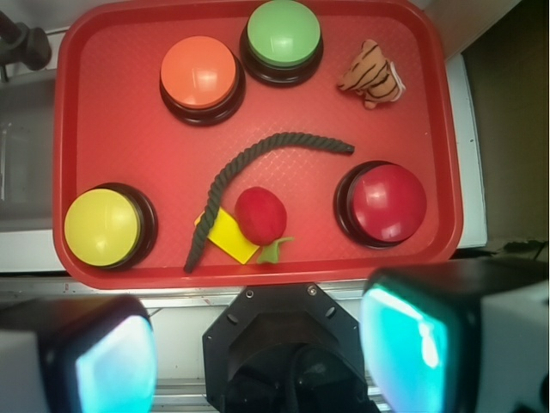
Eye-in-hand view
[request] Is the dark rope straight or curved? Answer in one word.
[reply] Curved
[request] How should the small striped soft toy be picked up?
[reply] Gently, around its body
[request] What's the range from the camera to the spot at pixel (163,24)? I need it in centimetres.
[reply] 29.6
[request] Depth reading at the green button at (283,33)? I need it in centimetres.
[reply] 26.1
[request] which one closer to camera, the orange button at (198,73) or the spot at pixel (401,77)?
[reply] orange button at (198,73)
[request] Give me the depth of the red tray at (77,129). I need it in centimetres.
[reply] 28.6
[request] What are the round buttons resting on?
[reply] They are resting on a red tray with a raised rim.
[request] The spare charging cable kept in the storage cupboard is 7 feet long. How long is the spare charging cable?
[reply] 7 feet
